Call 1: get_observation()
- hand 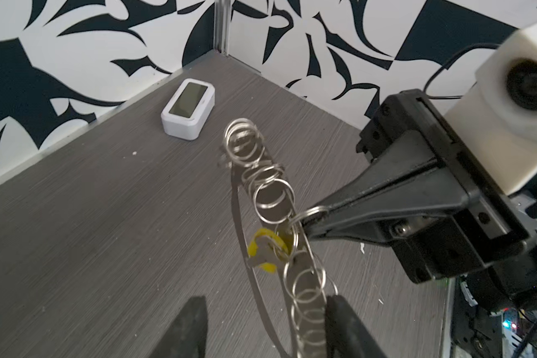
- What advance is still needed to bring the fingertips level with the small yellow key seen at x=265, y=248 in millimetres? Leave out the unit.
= 46
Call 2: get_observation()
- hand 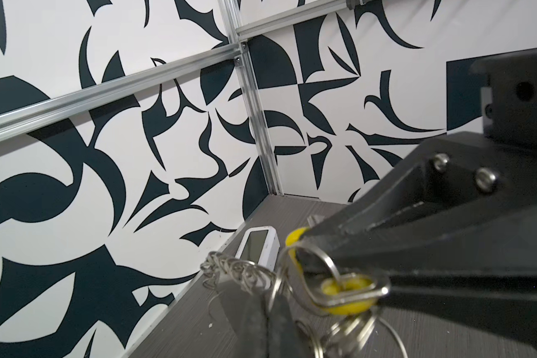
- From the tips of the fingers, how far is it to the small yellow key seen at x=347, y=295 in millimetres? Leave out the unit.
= 32
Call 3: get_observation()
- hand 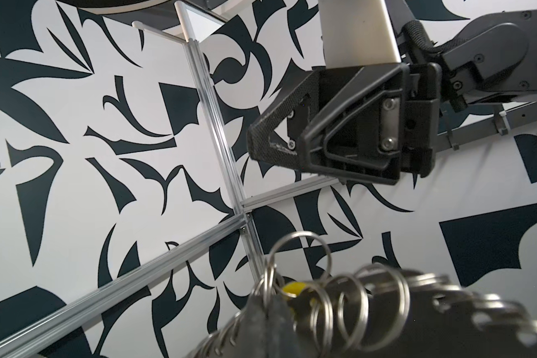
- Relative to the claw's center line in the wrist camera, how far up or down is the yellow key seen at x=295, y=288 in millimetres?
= up 7
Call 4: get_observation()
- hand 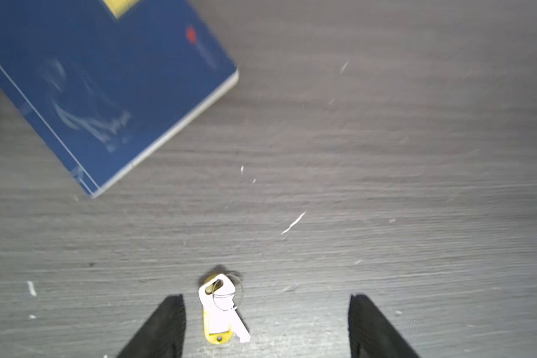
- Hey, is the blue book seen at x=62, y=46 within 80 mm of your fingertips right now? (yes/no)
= no
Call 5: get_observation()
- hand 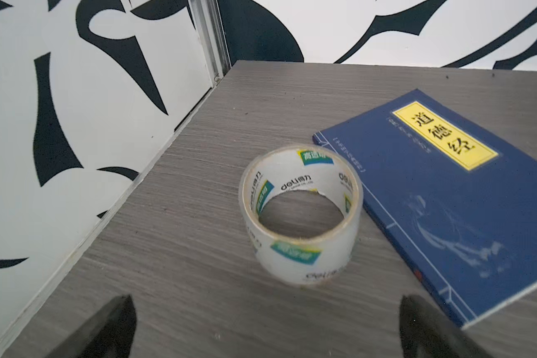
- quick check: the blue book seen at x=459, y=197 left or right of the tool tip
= right
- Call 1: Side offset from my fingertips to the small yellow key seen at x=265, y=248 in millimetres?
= right 2
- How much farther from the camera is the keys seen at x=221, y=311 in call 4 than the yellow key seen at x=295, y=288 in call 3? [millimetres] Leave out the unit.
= 110
